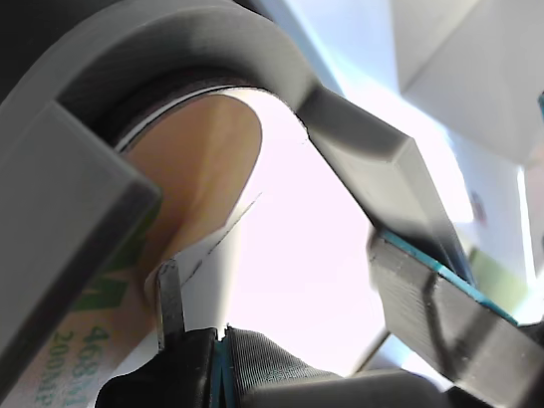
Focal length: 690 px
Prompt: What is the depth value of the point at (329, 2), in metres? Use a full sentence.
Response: The estimated depth of the point at (329, 2) from the camera is 0.262 metres.

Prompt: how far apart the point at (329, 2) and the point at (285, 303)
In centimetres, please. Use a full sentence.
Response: Between the point at (329, 2) and the point at (285, 303), the distance is 15.5 centimetres.

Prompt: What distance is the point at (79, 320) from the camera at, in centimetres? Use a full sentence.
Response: The camera sees the point at (79, 320) at a depth of 10.1 centimetres.

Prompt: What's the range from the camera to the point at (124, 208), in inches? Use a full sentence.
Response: In camera coordinates, the point at (124, 208) has a depth of 3.0 inches.

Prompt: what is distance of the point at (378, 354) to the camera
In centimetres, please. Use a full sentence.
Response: In camera coordinates, the point at (378, 354) has a depth of 20.1 centimetres.

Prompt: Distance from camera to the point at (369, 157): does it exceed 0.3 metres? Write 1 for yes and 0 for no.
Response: 0

